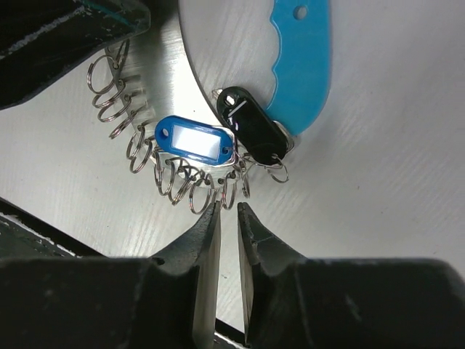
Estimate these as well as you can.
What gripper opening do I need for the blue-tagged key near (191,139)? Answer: ~2.3 cm.
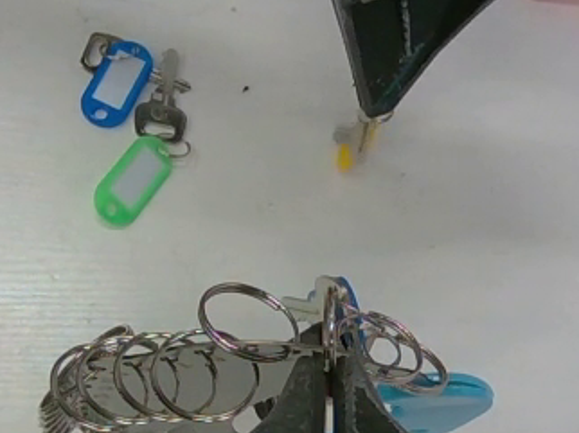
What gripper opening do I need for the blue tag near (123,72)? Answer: ~2.2 cm.
